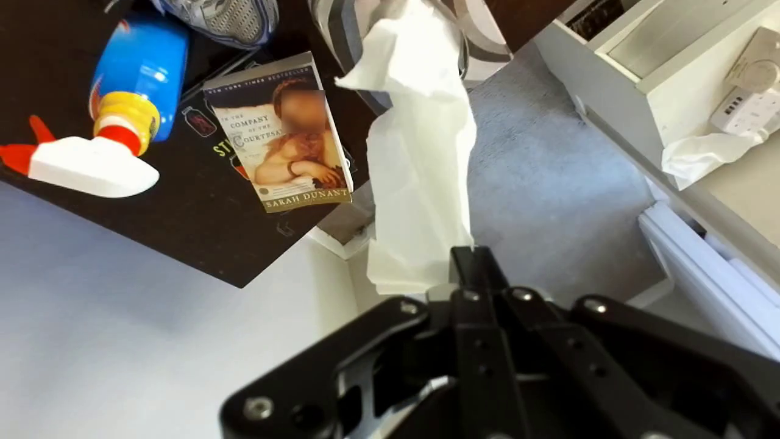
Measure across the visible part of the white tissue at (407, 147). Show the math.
True size: about 4.9 cm
Endpoints: (366, 154), (476, 136)
Size in pixels = sqrt((476 - 366)^2 + (154 - 136)^2) = 111 px
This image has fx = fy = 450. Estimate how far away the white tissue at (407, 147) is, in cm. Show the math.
Distance from the camera = focal length * true size / size in pixels = 450 * 4.9 / 111 = 19.9 cm
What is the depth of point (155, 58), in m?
0.437
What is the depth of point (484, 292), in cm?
13.0
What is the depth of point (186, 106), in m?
0.553
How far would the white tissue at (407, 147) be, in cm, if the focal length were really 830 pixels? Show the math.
Distance from the camera = focal length * true size / size in pixels = 830 * 4.9 / 111 = 36.6 cm
